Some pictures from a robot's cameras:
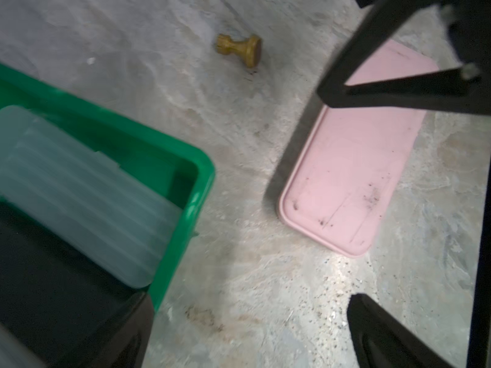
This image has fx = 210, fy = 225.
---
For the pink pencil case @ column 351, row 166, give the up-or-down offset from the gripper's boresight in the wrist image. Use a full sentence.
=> In the tool frame, the pink pencil case @ column 351, row 166's up/down displacement from the approach line is 1.8 centimetres up.
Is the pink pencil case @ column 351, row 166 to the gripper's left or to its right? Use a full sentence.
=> Compared with the jaws, the pink pencil case @ column 351, row 166 is off to the right.
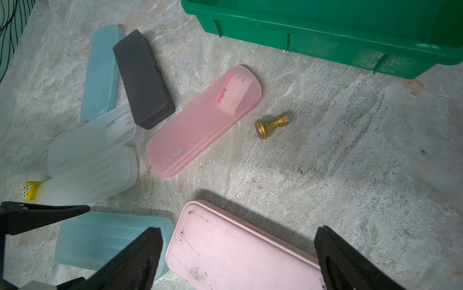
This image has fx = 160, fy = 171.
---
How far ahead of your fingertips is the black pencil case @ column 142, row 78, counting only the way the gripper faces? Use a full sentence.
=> Depth-wise, along the approach, the black pencil case @ column 142, row 78 lies in front of the fingers by 24.6 centimetres.
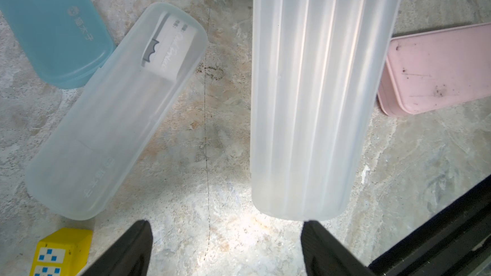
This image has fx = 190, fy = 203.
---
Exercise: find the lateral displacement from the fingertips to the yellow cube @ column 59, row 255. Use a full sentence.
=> Centering the tool tip on the yellow cube @ column 59, row 255 calls for a sideways translation of 13.5 centimetres to the left.
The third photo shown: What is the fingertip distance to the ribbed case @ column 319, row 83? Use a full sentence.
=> Measured from the fingertips, the ribbed case @ column 319, row 83 is 9.2 centimetres away.
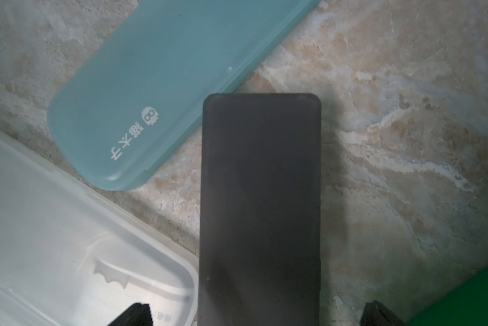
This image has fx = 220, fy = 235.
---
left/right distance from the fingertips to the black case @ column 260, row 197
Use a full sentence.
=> Taken left-right from the claw, the black case @ column 260, row 197 is located 0.4 centimetres to the right.
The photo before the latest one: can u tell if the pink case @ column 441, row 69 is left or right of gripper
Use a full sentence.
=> For alignment with the pink case @ column 441, row 69, the direction of travel is right.
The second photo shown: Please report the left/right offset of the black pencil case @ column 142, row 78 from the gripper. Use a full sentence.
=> The off-center distance of the black pencil case @ column 142, row 78 from the gripper centerline is 16.8 centimetres to the left.
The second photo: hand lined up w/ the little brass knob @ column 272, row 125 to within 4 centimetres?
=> No.
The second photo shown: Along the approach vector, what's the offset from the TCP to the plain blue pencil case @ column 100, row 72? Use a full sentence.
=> The fingertips would draw even with the plain blue pencil case @ column 100, row 72 after a forward move of 30.1 centimetres.
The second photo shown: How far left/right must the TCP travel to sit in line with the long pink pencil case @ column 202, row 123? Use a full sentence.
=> Centering the tool tip on the long pink pencil case @ column 202, row 123 calls for a sideways translation of 5.1 centimetres to the left.
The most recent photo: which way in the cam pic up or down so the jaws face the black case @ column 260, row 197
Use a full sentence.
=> For pointing at the black case @ column 260, row 197, the required shift in the wrist image is up.
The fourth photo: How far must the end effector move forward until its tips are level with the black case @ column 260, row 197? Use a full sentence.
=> The forward offset of the black case @ column 260, row 197 from the gripper's fingertips along the gripper's axis is 4.3 centimetres.
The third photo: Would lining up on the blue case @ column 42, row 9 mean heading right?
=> No.
